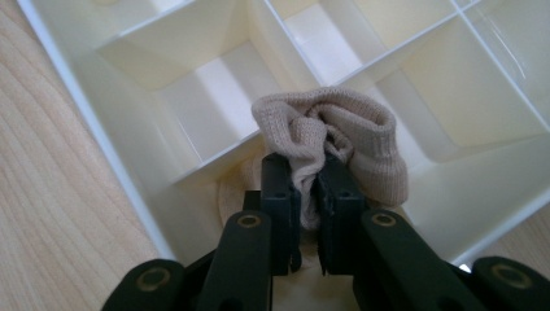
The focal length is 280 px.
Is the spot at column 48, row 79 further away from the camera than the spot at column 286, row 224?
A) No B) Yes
B
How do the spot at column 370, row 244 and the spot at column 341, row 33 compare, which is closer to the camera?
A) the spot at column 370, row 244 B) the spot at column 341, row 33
A
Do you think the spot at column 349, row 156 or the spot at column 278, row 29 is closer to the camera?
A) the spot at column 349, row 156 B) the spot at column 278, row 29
A
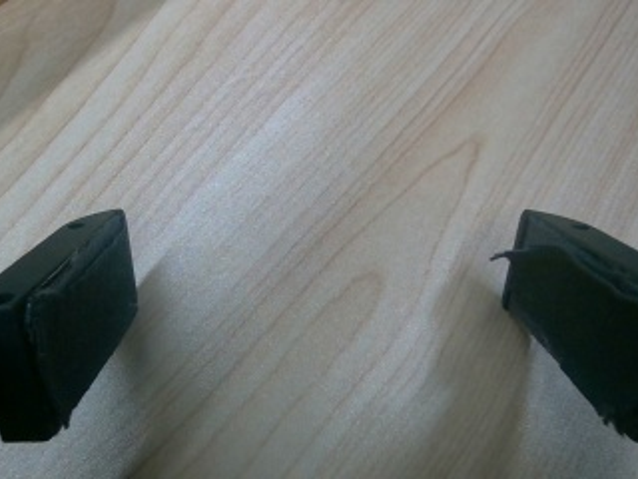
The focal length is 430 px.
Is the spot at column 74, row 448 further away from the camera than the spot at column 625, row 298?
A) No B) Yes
B
